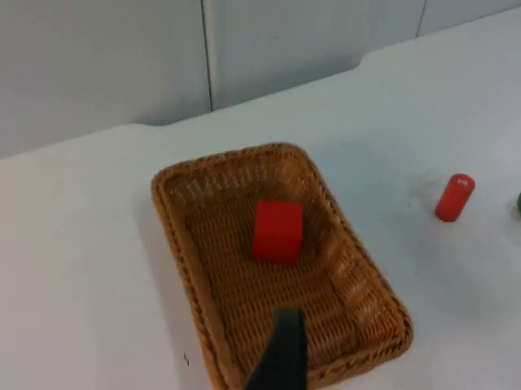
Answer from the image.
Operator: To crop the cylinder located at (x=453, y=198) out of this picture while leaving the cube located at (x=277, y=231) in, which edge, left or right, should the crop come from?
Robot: Right.
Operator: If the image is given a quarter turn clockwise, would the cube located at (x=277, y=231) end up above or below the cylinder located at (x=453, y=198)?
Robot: Above.
